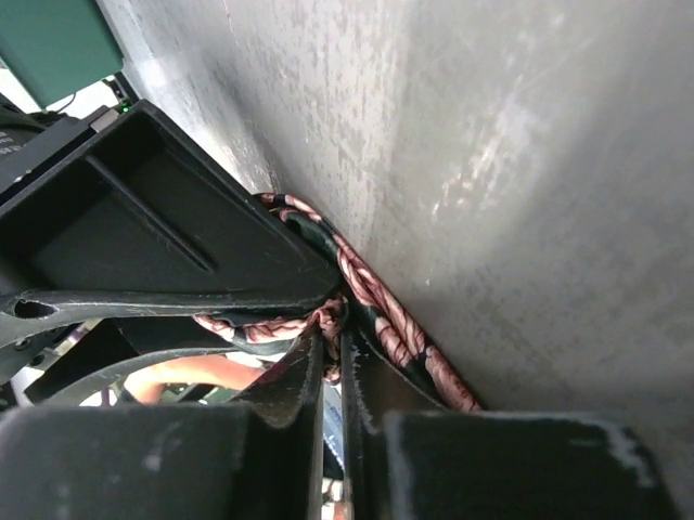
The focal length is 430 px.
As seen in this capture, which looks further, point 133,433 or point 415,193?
point 415,193

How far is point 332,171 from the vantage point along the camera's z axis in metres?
0.098

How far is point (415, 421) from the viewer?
3.6cm

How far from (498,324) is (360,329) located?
58 millimetres

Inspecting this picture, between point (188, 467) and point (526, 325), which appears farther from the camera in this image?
point (526, 325)

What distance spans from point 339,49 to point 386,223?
0.112 ft

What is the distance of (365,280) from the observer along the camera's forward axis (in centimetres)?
11.0

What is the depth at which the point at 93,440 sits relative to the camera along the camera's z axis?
1.28 inches

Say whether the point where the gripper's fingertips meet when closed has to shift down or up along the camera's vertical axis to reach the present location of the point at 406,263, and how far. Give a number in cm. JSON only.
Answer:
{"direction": "up", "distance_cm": 2.0}

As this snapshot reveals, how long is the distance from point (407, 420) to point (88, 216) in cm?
12.3

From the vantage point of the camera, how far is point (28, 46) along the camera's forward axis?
1.087ft

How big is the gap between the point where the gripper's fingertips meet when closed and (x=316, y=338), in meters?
0.032

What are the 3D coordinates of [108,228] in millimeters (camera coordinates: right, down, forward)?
(-69, -10, 123)

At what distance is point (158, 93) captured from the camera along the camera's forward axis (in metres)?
0.308

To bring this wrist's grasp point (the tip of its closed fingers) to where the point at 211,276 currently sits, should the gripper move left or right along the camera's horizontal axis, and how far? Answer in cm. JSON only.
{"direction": "left", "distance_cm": 3.4}

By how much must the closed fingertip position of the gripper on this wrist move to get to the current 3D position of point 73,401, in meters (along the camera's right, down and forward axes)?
(-0.108, 0.036, 0.023)

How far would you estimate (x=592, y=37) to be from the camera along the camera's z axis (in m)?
0.035

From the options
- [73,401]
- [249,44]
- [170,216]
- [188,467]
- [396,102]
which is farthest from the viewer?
[73,401]

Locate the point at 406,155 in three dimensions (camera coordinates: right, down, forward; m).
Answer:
(0.009, -0.017, 0.068)

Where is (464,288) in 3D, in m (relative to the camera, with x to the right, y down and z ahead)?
(0.021, 0.004, 0.074)

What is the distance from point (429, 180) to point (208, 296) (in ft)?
0.245

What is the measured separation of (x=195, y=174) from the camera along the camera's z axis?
0.131 meters

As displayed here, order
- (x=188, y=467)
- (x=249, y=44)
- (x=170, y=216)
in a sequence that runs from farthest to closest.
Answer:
1. (x=170, y=216)
2. (x=249, y=44)
3. (x=188, y=467)

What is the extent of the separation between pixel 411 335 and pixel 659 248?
0.214ft

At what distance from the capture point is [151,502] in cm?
3.0

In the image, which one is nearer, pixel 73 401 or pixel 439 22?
pixel 439 22

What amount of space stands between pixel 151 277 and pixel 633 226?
4.45 inches
